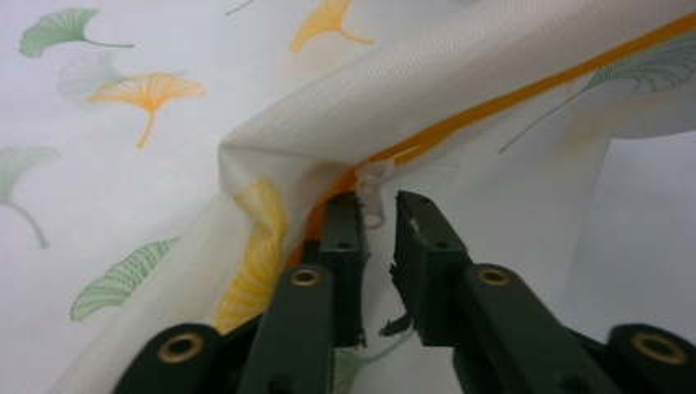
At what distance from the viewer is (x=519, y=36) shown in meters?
0.077

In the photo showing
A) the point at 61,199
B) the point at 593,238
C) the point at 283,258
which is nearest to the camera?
the point at 283,258

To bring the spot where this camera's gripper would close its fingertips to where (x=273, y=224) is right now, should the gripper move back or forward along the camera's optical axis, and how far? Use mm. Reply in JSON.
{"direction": "back", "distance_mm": 19}

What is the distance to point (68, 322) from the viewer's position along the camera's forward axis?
0.359 ft

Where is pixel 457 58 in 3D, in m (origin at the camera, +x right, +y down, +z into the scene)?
(0.025, -0.031, 0.080)

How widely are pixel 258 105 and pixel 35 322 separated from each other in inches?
5.17

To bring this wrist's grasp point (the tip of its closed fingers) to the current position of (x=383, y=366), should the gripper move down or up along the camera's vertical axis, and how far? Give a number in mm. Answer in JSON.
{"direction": "down", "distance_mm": 41}

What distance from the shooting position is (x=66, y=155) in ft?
0.494

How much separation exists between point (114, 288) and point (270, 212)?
0.224 feet

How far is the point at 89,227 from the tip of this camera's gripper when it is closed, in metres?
0.108

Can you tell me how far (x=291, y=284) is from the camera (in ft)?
0.225

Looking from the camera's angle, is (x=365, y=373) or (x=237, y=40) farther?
(x=237, y=40)

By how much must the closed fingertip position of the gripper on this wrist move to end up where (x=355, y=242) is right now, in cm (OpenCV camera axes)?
(-0.9, 0.3, -3.4)

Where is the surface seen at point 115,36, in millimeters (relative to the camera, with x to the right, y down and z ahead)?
(-141, -97, 215)

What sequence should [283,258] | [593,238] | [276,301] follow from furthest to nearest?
1. [593,238]
2. [283,258]
3. [276,301]

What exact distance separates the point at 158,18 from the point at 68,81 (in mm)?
84

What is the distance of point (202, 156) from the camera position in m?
0.163

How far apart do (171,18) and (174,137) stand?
0.404ft

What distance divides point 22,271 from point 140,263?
1.40 inches

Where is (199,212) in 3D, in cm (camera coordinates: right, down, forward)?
(-5.9, 0.7, 14.2)

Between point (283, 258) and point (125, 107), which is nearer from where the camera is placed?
point (283, 258)

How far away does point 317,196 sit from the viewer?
0.324 feet

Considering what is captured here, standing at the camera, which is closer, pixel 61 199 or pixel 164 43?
pixel 61 199

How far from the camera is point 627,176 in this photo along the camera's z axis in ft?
0.641

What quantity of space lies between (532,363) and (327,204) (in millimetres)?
62

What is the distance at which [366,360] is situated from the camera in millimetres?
100

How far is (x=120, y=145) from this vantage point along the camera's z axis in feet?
0.521
